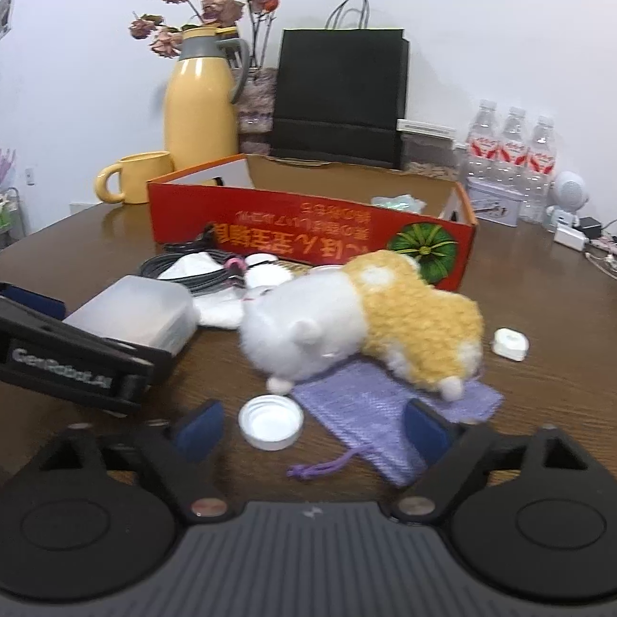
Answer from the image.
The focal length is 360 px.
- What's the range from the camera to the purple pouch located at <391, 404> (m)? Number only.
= 0.185
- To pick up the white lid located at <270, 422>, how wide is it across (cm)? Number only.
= 3.2
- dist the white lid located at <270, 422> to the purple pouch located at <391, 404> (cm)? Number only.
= 6.6
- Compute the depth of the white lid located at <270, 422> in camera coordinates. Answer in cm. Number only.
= 16.5
